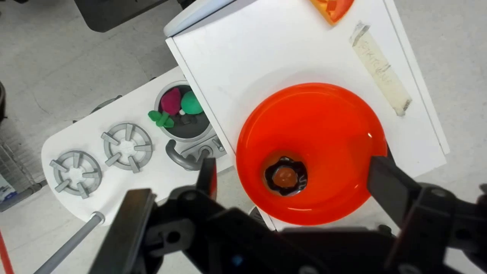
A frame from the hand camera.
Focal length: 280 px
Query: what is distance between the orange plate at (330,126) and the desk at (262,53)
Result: Around 125mm
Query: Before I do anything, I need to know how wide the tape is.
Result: Around 25mm
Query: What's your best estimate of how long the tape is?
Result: Around 121mm
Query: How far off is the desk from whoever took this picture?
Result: Around 339mm
